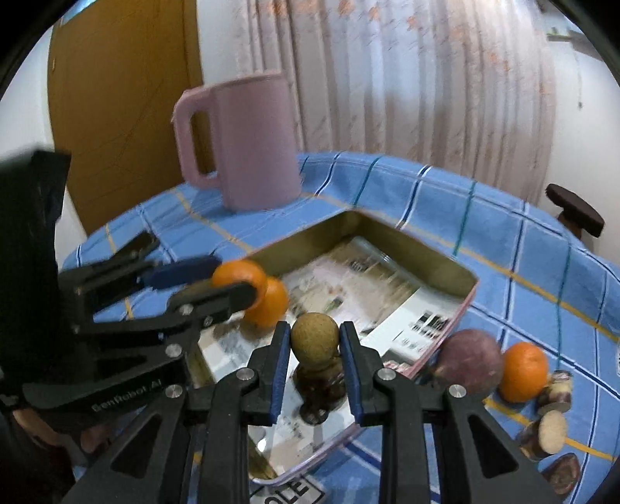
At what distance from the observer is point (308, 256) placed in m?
0.242

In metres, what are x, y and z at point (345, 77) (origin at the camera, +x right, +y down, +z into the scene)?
(0.132, -0.768, 0.730)

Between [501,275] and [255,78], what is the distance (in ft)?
1.278

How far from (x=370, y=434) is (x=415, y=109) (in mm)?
1213

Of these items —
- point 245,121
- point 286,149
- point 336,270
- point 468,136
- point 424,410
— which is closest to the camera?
point 424,410

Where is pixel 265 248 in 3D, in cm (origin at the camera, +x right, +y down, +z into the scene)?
(-4.0, -1.6, 19.8)

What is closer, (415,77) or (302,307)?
(302,307)

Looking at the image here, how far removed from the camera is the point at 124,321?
79 mm

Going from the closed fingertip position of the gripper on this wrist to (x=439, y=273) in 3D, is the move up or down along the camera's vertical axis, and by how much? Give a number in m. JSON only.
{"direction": "up", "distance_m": 0.031}

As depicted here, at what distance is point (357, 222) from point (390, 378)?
0.191 meters

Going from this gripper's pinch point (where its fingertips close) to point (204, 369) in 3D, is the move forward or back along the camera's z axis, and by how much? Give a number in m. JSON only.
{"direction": "forward", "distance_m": 0.028}

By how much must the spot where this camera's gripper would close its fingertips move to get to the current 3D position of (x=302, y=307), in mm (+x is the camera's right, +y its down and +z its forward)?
(-10, -2, 73)

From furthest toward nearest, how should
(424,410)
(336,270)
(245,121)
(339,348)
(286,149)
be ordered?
(286,149), (245,121), (336,270), (339,348), (424,410)

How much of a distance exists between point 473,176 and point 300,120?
109.0 cm

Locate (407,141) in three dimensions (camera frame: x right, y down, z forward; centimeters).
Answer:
(46.1, -61.2, 97.6)

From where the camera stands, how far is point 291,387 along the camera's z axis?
14.8cm

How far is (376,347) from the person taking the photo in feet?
0.546

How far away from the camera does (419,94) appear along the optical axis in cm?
81.4

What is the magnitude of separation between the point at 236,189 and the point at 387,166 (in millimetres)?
232

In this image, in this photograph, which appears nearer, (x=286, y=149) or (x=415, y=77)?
(x=286, y=149)

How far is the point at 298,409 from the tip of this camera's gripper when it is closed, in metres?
0.057

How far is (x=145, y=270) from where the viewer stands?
0.430 ft

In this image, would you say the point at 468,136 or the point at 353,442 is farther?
the point at 468,136

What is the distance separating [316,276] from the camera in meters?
0.230

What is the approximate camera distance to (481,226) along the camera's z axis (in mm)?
234

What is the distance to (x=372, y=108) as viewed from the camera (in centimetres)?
86.2

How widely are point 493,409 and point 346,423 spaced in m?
0.109
